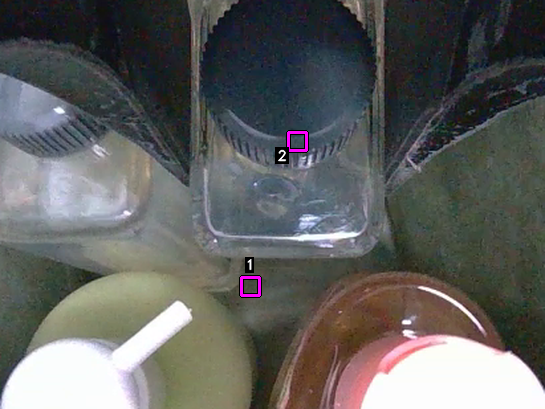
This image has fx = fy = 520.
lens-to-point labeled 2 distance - 107 mm
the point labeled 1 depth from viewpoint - 275 mm
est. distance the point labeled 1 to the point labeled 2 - 178 mm
